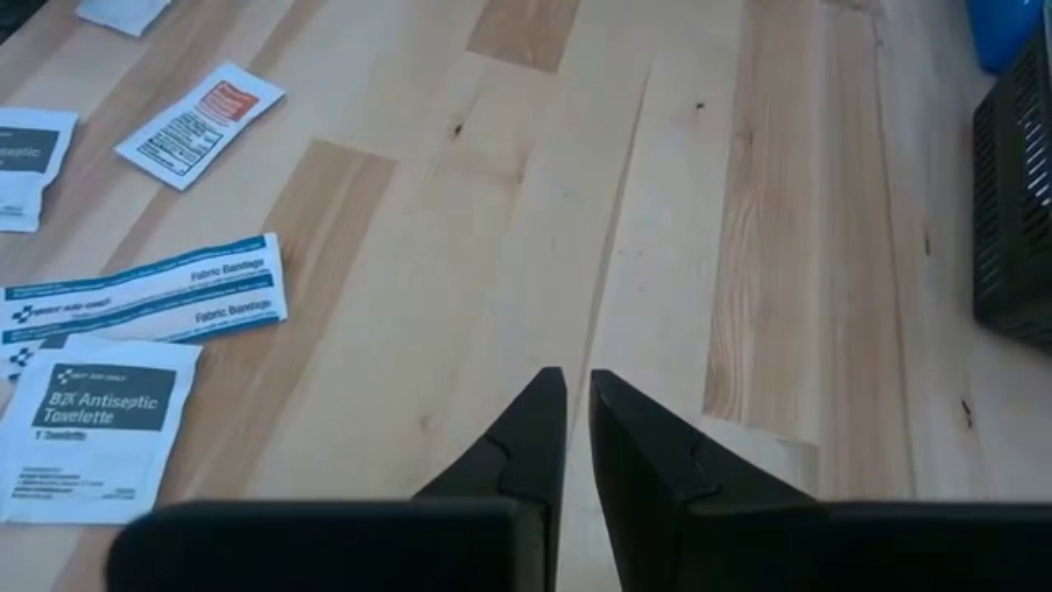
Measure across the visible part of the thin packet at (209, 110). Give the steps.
Real size ~ 6.1 cm
Edge pixels: (148, 170), (249, 73)
Size in pixels = sqrt((249 - 148)**2 + (170 - 73)**2) = 140 px
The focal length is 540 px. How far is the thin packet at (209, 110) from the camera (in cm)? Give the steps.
Depth = focal length * real size / size in pixels = 540 * 6.1 / 140 = 23.5 cm
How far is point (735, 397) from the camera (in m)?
0.193
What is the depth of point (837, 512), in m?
0.035
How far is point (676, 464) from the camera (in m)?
0.067
